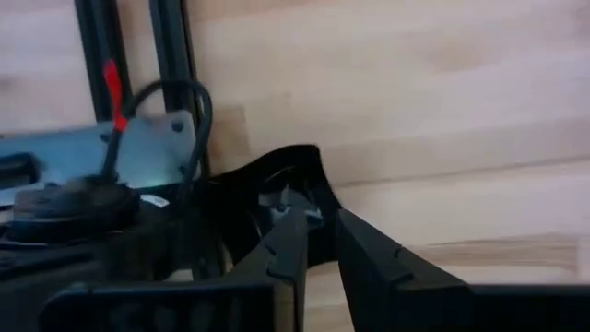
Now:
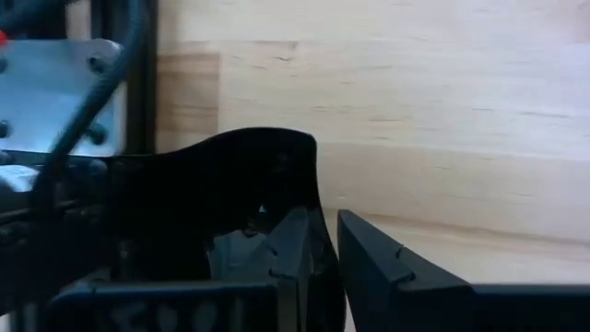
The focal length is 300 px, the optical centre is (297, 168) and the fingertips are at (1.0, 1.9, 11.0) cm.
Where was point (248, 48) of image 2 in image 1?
[262, 102]
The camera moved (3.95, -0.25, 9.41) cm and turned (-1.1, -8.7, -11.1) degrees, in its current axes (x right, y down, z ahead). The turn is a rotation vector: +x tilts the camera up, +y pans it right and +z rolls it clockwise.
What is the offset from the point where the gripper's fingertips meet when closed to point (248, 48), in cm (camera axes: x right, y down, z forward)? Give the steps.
Match in image 1: (262, 102)
Lens distortion: small
Without the rotation = (262, 102) rotated by (1.1, 8.7, 11.1) degrees = (321, 95)
Disparity in x = 321 − 248 = 73 px
Pixels from centre = 321 − 297 = 24 px
Depth = (focal length × move right − pixels from centre × move ahead) ÷ disparity = (300 × 3.95 − 24 × 9.41) ÷ 73 = (1185 − 225.84) ÷ 73 = 959.16 ÷ 73 = 13.1 cm
Right of the camera = (x − centre x) × depth ÷ focal length = (248 − 297) × 13.1 ÷ 300 = -2.1 cm
Down from the camera = (y − centre y) × depth ÷ focal length = (48 − 168) × 13.1 ÷ 300 = -5.2 cm
From the fingertips = (right, down, depth) − fingertips = (-2.1, -5.2, 13.1) − (1.0, 1.9, 11.0) = (-3.1, -7.1, 2.1) cm
Between the fingers? no
